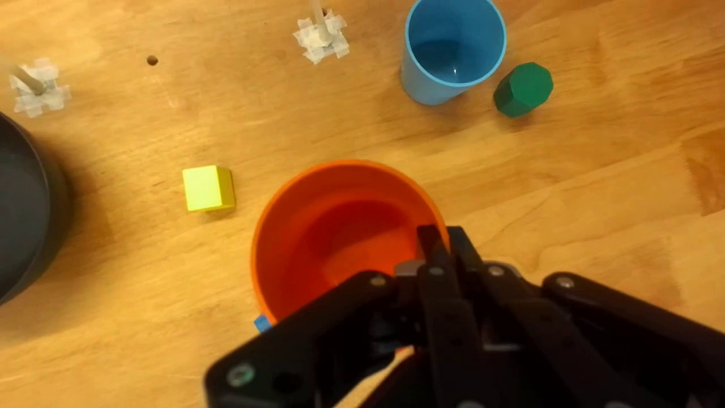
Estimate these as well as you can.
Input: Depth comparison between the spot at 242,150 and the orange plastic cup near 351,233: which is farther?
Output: the spot at 242,150
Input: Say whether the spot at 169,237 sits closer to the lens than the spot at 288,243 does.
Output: no
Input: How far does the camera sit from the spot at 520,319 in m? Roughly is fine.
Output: approx. 0.10 m
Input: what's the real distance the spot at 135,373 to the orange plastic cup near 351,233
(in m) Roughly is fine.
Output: approx. 0.27 m
